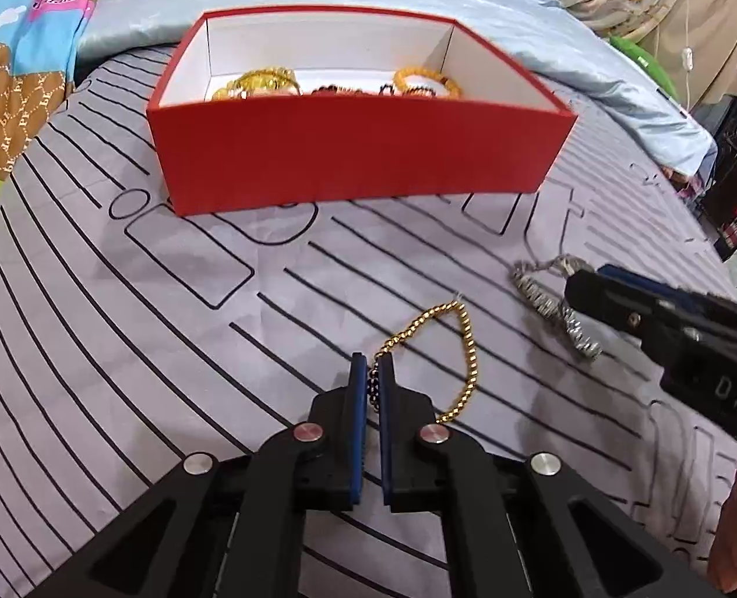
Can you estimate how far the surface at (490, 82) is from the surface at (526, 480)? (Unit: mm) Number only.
278
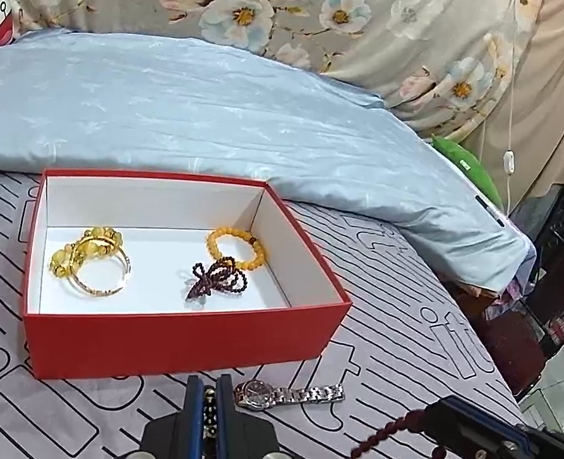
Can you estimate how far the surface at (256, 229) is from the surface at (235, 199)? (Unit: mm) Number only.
43
